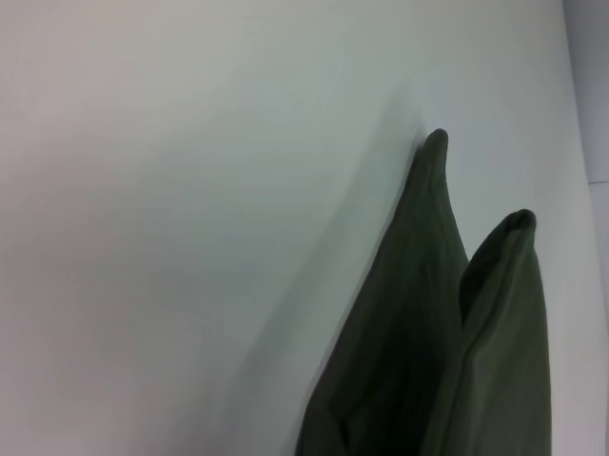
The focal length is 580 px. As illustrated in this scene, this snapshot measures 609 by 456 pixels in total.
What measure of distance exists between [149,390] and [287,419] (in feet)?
0.196

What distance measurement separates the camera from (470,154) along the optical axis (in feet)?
1.211

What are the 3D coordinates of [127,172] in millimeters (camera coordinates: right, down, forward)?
(-39, -13, 132)

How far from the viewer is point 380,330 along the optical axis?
23.2 centimetres

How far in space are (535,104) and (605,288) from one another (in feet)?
1.824

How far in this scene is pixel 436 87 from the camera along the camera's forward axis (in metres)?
0.321

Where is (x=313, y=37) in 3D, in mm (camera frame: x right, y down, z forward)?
(6, -69, 208)

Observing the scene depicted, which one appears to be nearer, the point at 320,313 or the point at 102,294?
the point at 102,294

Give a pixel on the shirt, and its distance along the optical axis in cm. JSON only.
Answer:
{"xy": [419, 332], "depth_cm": 25.1}

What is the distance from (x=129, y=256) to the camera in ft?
0.432

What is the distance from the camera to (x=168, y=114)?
144 millimetres

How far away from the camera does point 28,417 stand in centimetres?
11.0

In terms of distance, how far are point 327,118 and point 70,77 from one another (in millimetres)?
110

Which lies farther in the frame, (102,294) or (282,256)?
(282,256)

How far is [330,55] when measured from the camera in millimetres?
218

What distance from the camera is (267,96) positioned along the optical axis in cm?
18.1

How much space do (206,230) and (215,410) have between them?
4.8 centimetres

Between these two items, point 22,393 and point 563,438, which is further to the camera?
point 563,438
